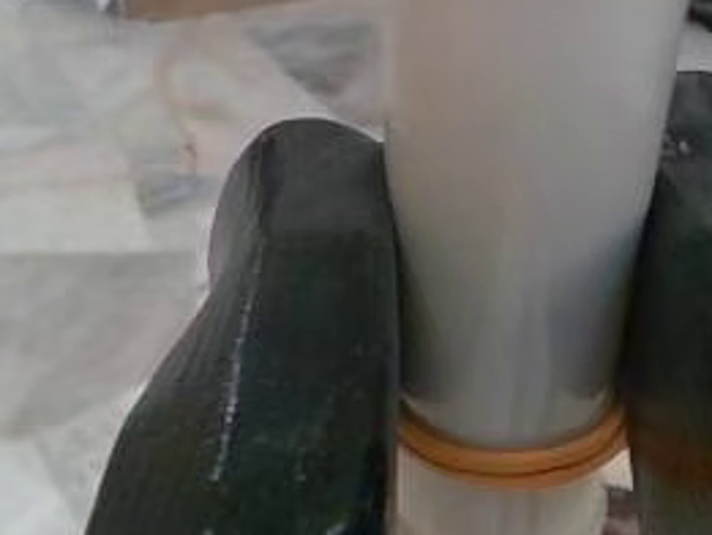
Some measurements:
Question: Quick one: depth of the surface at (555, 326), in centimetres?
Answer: around 8.6 cm

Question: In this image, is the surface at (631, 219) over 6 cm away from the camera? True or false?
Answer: true

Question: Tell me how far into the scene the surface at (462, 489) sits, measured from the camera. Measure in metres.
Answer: around 0.099 m

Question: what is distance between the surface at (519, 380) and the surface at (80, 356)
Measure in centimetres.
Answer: around 119.5 cm

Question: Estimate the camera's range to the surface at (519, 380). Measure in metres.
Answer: around 0.090 m

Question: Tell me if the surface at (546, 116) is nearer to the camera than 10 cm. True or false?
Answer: true

